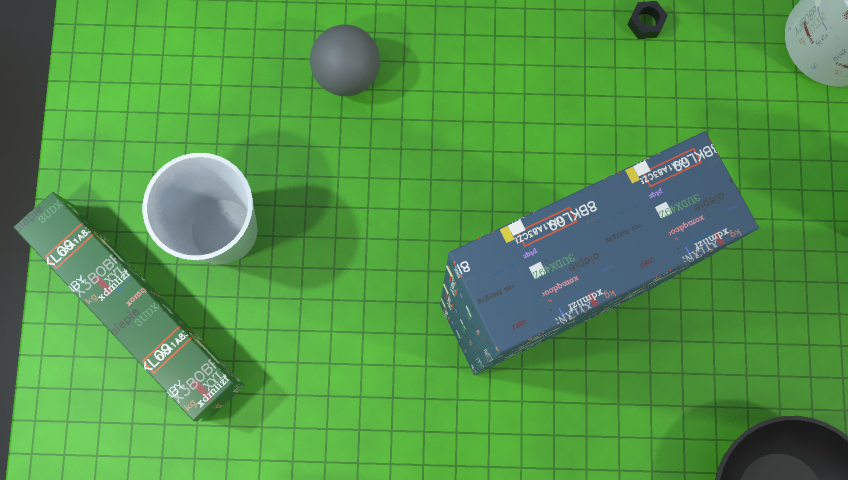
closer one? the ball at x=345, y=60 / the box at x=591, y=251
The box

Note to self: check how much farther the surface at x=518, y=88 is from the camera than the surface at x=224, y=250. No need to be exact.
11cm

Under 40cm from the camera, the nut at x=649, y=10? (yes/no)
No

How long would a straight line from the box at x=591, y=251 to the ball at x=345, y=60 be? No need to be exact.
29cm

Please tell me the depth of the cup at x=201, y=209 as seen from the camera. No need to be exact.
73cm

